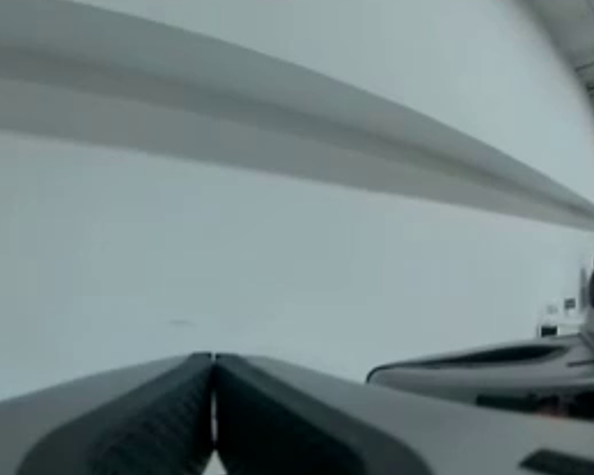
Estimate how far from the lens the spot at pixel [345, 416] is.
(1) 0.076 metres (2) 0.133 metres (3) 0.043 metres (4) 0.234 metres
1
Which of these is closer to the viewer: the spot at pixel [409, 313] or the spot at pixel [255, 379]?
(1) the spot at pixel [409, 313] (2) the spot at pixel [255, 379]
2
Is the separation between the spot at pixel [63, 207] and the camera under 0.95 metres?
(1) Yes (2) No
1
